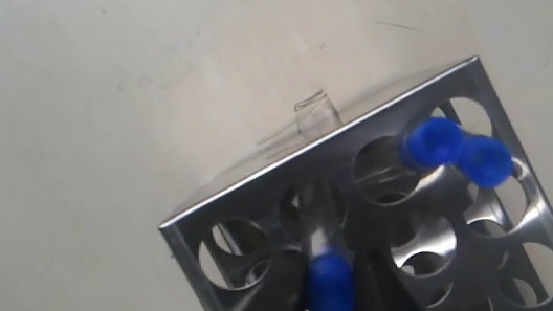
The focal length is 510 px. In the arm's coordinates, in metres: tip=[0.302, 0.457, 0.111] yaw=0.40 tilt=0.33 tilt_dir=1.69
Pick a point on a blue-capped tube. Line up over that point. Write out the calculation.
Blue-capped tube: pixel (330, 289)
Going straight down, the gripper lands at: (331, 287)
Gap right in the picture ≈ -0.001 m
Gap up in the picture ≈ 0.002 m
Picture right, in the arm's axes = (cos(yaw), sin(yaw)) = (cos(0.40), sin(0.40)) = (0.921, 0.389)
Picture up, in the arm's axes = (-sin(yaw), cos(yaw)) = (-0.389, 0.921)
Move = gap right * picture right + gap up * picture up = -0.001 * (0.921, 0.389) + 0.002 * (-0.389, 0.921) = (-0.002, 0.001) m
Target = tip + move = (0.302, 0.457) + (-0.002, 0.001) = (0.300, 0.458) m
Distance to move = sqrt((-0.002)^2 + 0.001^2) = 0.002 m
Already lined up (within 0.02 m)? 0.002 < 0.02, so yes
